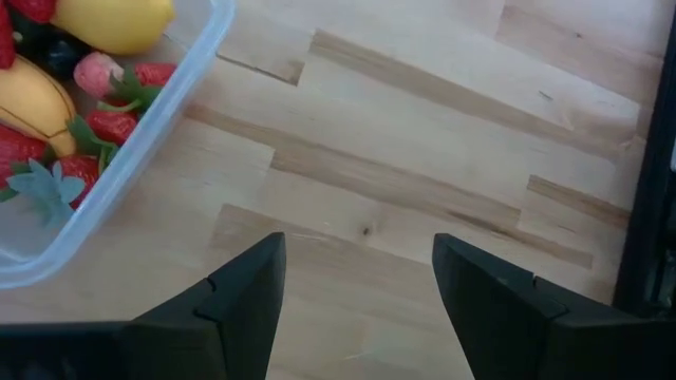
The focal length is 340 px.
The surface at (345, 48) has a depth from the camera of 23.8 cm.
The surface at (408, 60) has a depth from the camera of 24.5 cm.
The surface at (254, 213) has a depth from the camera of 22.1 cm.
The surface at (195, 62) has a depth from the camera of 15.2 cm.
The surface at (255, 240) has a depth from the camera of 22.1 cm.
